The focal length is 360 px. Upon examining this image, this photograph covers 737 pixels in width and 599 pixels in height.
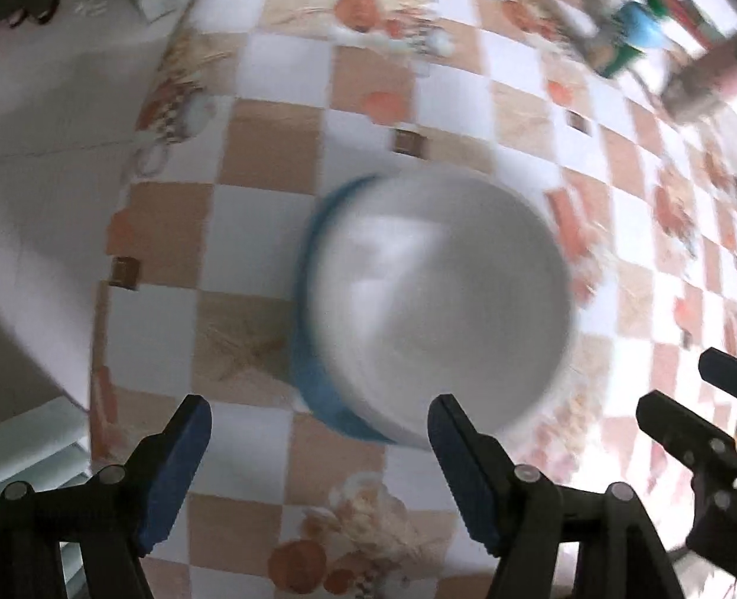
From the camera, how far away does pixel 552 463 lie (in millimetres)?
236

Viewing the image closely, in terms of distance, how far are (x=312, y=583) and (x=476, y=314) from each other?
0.708 ft

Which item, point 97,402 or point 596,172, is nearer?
point 97,402

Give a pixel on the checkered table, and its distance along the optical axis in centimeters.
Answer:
[268, 152], 20.9 centimeters

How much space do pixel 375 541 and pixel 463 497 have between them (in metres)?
0.177

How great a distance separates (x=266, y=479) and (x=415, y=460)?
0.312 feet

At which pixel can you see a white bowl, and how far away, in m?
(439, 306), 0.201 m

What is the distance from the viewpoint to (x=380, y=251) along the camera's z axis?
0.178 m

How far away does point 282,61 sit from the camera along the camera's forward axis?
0.215m

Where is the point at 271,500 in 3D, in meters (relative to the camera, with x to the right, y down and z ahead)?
(-0.058, 0.128, 0.199)

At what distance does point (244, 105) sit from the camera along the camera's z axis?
0.207m

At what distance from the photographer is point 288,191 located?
0.211 meters

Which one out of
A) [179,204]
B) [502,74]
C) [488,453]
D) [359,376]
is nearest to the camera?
[488,453]

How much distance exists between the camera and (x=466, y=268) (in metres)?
0.203

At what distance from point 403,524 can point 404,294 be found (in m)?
0.157

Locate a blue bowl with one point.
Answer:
[321, 400]

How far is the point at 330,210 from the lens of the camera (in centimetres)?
21.4

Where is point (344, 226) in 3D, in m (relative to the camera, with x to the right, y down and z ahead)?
(-0.010, -0.031, 0.152)

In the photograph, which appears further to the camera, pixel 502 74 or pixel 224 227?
pixel 502 74

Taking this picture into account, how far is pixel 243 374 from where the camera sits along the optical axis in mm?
200
